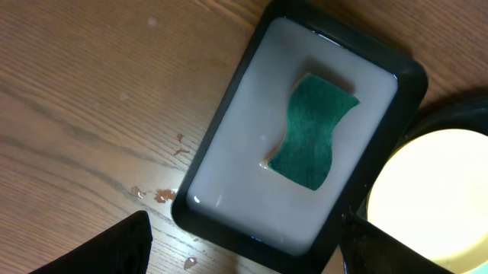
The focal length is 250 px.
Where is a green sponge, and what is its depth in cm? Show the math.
Position in the image: (321, 103)
Opposite edges: (289, 179), (331, 83)
Size in the image = sqrt((331 - 289)^2 + (179 - 83)^2) = 105 px
True size: about 11.2 cm
Distance from the camera = focal length * true size / size in the image = 250 * 11.2 / 105 = 26.7 cm
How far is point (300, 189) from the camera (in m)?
0.306
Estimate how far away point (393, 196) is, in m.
0.307
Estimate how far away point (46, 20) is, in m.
0.278
